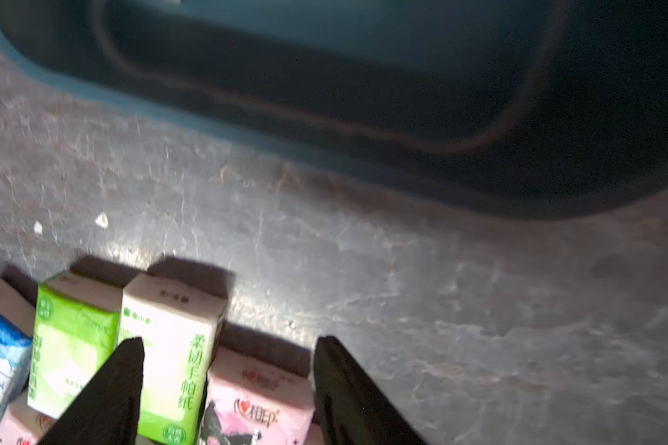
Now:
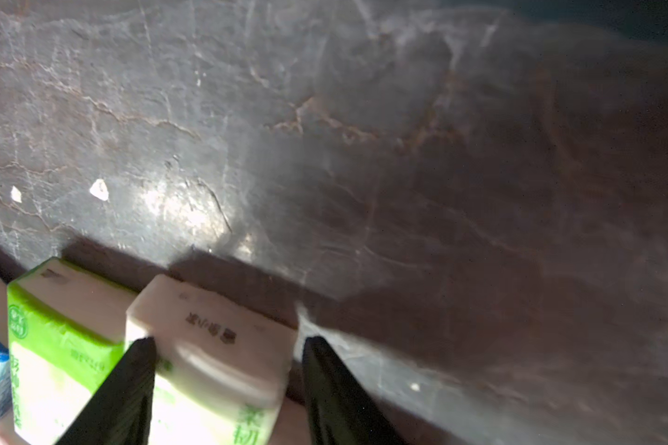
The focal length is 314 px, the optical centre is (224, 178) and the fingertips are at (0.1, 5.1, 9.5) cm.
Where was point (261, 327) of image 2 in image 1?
[203, 296]
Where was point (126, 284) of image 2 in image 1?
[116, 283]
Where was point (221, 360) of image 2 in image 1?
[180, 310]
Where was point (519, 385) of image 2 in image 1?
[341, 314]
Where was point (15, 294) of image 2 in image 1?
[44, 290]
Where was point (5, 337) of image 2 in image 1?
[30, 325]
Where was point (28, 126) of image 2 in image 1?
[54, 181]
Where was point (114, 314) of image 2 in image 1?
[113, 298]
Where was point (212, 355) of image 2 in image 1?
[175, 308]
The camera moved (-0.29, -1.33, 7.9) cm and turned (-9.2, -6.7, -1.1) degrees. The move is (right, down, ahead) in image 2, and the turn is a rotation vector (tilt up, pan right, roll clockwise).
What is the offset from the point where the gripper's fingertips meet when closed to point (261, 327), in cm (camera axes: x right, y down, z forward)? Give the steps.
In image 1: (203, 296)
Lens distortion: small
Corrected for the turn = (203, 296) rotated by (9.2, 6.7, 1.1) degrees = (238, 241)
Disparity in y = 241 - 327 = -86 px
Pixels from centre = 241 - 178 = 63 px
Depth = (focal length * move down - pixels from centre * move ahead) / disparity = (314 * (-1.33) - 63 * 7.9) / (-86) = (-417.62 - 497.7) / (-86) = -915.32 / (-86) = 10.6 cm
Right of the camera: about 1.3 cm
Down from the camera: about 4.7 cm
Offset = (right, down, depth) - fingertips = (1.3, 4.7, 10.6) - (0.1, 5.1, 9.5) = (1.2, -0.4, 1.1) cm
Between the fingers? maybe
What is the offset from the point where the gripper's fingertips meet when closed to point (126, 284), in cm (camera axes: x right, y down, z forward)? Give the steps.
In image 1: (116, 283)
Lens distortion: small
Corrected for the turn = (116, 283) rotated by (9.2, 6.7, 1.1) degrees = (158, 225)
Disparity in y = 225 - 284 = -59 px
Pixels from centre = 225 - 178 = 47 px
Depth = (focal length * move down - pixels from centre * move ahead) / disparity = (314 * (-1.33) - 47 * 7.9) / (-59) = (-417.62 - 371.3) / (-59) = -788.92 / (-59) = 13.4 cm
Right of the camera: about -4.2 cm
Down from the camera: about 4.2 cm
Offset = (right, down, depth) - fingertips = (-4.2, 4.2, 13.4) - (0.1, 5.1, 9.5) = (-4.3, -0.9, 3.9) cm
Between the fingers? no
